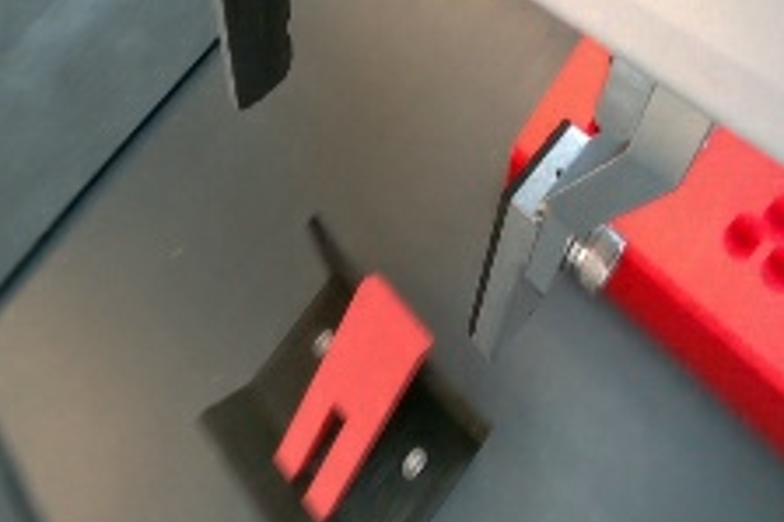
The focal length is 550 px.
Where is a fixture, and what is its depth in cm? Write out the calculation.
Pixel: (351, 467)
Edges: (312, 378), (385, 420)
Span in the image = sqrt((385 - 312)**2 + (420 - 378)**2) = 84 px
Real span ~ 4.4 cm
Depth = focal length * real span / span in the image = 550 * 4.4 / 84 = 28.8 cm
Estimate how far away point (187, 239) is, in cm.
37.7
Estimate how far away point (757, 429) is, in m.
0.293
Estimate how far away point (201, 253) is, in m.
0.373
